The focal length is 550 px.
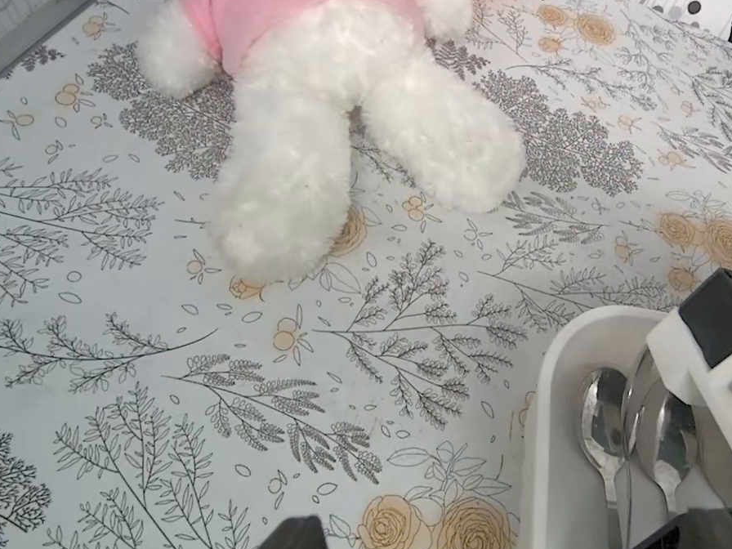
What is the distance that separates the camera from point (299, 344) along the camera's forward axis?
1.028 ft

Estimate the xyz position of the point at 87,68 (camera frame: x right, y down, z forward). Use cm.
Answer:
(-16.9, -12.4, 39.0)

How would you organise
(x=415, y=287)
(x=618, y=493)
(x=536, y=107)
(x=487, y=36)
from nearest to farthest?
(x=618, y=493) < (x=415, y=287) < (x=536, y=107) < (x=487, y=36)

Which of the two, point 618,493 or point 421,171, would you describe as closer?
point 618,493

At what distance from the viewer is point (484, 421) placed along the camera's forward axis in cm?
29.5

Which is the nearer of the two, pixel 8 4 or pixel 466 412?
pixel 466 412

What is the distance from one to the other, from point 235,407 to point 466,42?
0.302 m

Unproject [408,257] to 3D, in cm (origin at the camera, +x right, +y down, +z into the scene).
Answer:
(2.9, -1.0, 33.8)

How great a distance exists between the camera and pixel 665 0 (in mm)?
463

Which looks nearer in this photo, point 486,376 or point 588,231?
point 486,376

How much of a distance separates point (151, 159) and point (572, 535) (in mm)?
306

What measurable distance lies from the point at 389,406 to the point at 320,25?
0.195m

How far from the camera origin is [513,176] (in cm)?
32.8

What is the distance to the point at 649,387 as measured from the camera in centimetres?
27.8

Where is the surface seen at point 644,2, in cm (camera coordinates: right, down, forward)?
(26.8, -24.6, 47.0)

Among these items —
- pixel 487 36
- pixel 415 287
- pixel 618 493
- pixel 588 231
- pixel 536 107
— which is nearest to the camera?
pixel 618 493

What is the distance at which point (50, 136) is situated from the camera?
1.199 ft

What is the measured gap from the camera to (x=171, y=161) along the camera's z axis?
361mm

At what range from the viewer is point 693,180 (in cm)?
37.5

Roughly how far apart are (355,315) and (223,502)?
0.102 metres

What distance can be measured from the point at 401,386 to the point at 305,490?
0.209ft

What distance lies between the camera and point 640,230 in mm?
352

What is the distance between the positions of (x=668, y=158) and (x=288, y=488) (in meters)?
0.334
